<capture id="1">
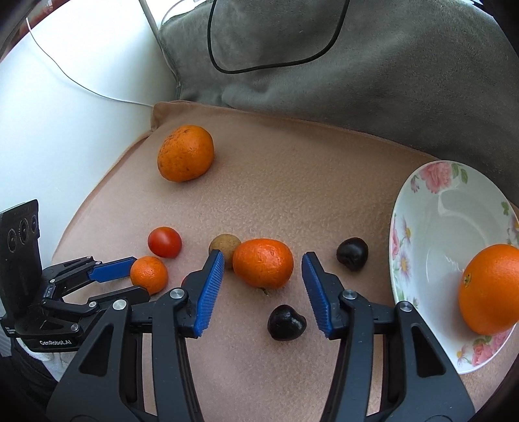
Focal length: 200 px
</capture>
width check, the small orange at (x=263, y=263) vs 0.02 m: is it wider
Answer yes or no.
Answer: Yes.
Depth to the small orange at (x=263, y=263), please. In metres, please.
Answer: 0.118
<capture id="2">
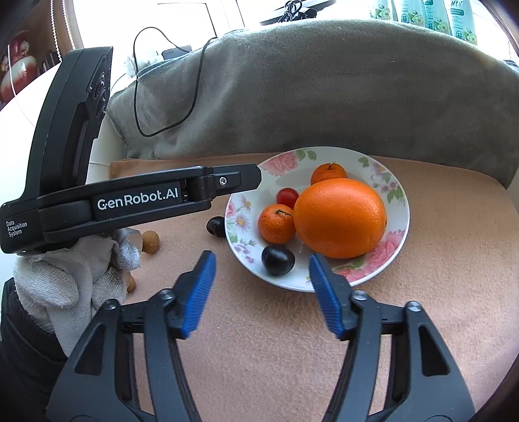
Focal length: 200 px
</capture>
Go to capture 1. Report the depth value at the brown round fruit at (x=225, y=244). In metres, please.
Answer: 0.143
